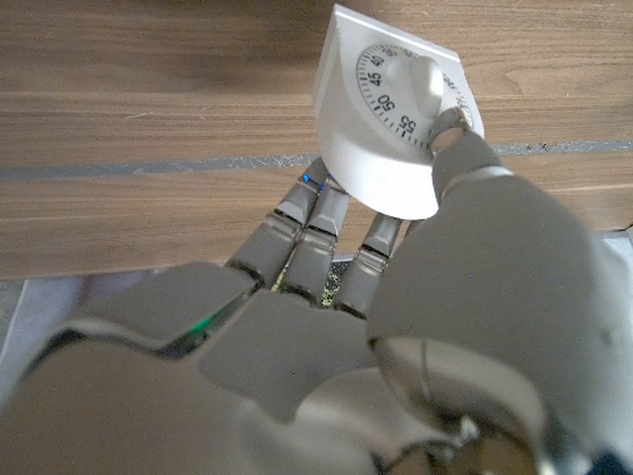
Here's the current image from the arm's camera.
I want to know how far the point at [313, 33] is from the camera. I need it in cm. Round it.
24 cm

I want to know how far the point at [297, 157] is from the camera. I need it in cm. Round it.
35 cm

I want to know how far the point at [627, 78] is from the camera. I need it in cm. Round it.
27 cm

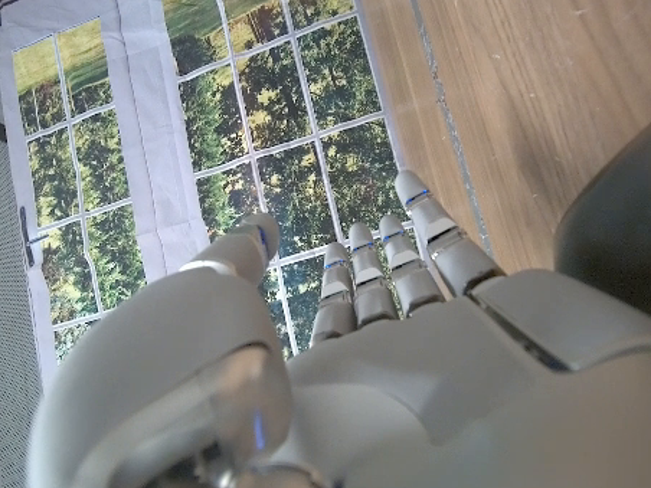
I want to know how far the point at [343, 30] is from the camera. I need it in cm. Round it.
62 cm

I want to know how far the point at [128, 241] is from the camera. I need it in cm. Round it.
67 cm

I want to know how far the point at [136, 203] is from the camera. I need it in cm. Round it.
67 cm

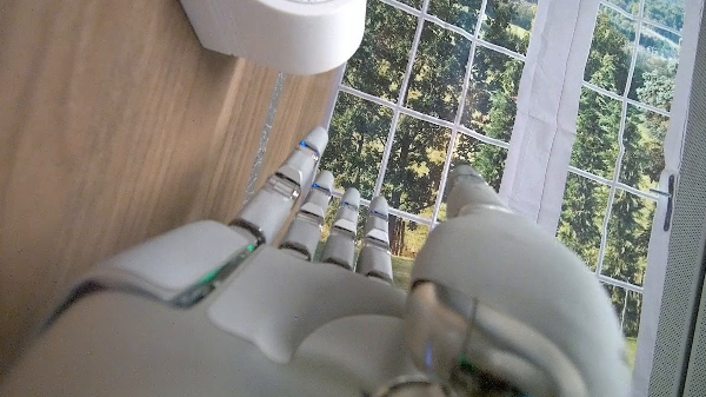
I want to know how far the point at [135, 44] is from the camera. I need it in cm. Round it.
12 cm

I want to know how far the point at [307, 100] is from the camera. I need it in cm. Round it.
40 cm

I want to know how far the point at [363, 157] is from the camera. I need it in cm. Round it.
54 cm

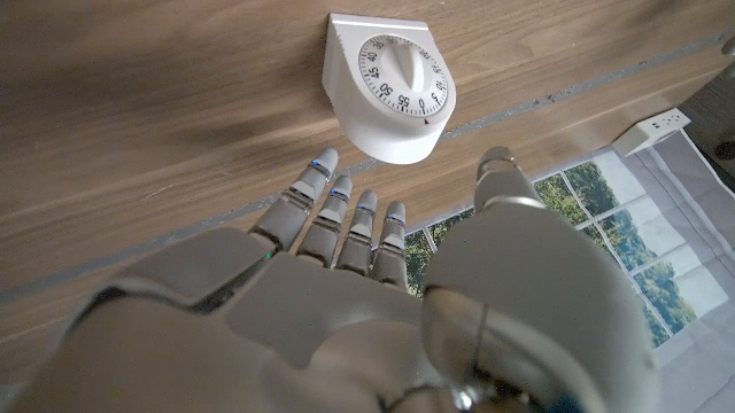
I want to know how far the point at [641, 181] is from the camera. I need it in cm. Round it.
64 cm

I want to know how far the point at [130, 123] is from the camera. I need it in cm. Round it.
17 cm

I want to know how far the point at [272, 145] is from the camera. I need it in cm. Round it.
23 cm

